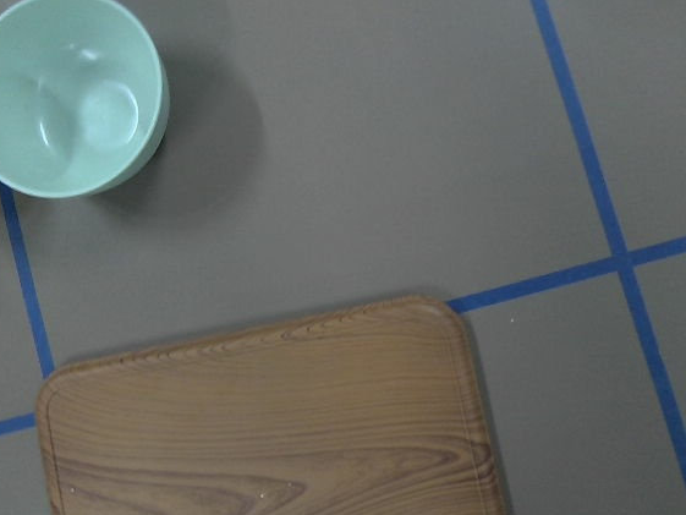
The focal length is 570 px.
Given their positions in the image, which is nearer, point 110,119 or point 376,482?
point 376,482

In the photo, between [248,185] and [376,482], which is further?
[248,185]

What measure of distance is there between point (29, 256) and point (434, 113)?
30.5 centimetres

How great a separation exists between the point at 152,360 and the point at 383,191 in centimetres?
19.5

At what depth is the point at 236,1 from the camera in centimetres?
40.1

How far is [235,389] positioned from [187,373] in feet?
0.114

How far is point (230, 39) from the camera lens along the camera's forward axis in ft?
1.313

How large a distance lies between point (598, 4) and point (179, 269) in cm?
33.7

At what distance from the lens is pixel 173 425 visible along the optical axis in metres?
0.382

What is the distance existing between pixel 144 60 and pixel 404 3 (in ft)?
0.590

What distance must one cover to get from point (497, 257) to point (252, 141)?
0.185 meters

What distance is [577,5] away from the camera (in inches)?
15.03

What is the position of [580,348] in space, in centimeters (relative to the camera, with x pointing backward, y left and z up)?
(-37.3, -15.5, -5.9)

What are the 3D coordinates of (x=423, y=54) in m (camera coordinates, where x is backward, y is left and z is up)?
(-0.389, -0.055, 0.139)

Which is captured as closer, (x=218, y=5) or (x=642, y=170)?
(x=642, y=170)

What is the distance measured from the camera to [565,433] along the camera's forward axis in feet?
1.218

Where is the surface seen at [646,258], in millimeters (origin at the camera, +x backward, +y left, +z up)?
(-372, -197, -1)

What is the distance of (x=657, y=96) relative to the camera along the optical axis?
37.5 centimetres

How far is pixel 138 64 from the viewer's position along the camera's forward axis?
1.253ft

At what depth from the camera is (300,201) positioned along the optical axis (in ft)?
1.285

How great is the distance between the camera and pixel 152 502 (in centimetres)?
38.1
